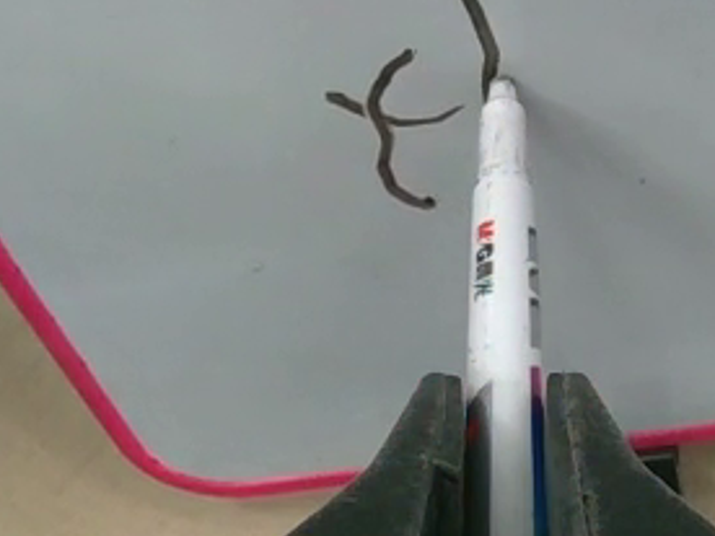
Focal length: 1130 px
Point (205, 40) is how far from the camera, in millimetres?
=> Maybe 200 mm.
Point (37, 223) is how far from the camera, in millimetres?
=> Maybe 233 mm.
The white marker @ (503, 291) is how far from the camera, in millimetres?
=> Maybe 158 mm.
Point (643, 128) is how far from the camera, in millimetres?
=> Maybe 202 mm.
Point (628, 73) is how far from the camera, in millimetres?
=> Maybe 195 mm.
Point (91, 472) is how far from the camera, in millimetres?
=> Maybe 326 mm.
